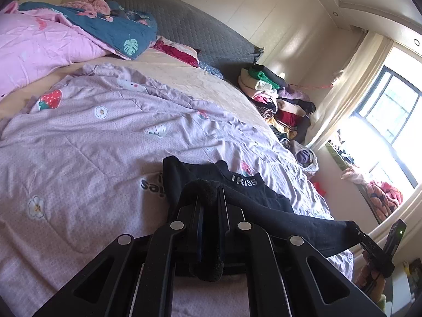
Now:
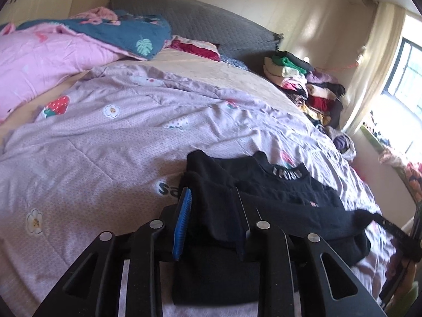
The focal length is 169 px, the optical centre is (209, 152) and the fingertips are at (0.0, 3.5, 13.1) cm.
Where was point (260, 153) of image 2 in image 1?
[222, 162]
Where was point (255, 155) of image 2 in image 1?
[217, 163]
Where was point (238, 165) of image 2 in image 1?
[202, 170]
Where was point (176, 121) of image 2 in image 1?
[154, 127]
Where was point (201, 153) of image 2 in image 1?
[174, 158]
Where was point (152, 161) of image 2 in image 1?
[135, 161]
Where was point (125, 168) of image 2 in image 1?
[114, 165]
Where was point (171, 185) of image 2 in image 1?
[150, 182]
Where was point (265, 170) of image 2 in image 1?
[225, 176]
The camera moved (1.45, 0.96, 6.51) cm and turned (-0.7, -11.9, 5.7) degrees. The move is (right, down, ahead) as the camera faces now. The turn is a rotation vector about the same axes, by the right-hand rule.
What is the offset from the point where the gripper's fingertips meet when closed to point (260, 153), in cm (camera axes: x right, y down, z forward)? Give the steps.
Same point in image 1: (222, 162)
Lens distortion: small
With the camera's turn undone = (222, 162) rotated by (0.7, 11.9, -5.7) degrees = (259, 157)
Disparity in y = 157 - 153 = 4 px, too small to triangulate
Depth: about 32.8 cm
Right of the camera: about 10.2 cm
Down from the camera: about 0.1 cm
Offset = (right, down, depth) - fingertips = (10.2, 0.1, 32.8) - (0.0, 3.5, 13.1) = (10.2, -3.4, 19.7) cm
If I closed now, would that point be between the fingertips? no
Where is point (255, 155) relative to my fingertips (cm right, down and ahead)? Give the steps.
Same point in image 1: (217, 163)
Lens distortion: small
With the camera's turn undone = (217, 163) rotated by (0.7, 11.9, -5.7) degrees = (254, 159)
Disparity in y = 159 - 155 = 4 px, too small to triangulate
Depth: about 32.5 cm
Right of the camera: about 9.0 cm
Down from the camera: about 0.5 cm
Offset = (right, down, depth) - fingertips = (9.0, 0.5, 32.5) - (0.0, 3.5, 13.1) = (9.0, -3.0, 19.4) cm
If I closed now, would that point be between the fingertips? no
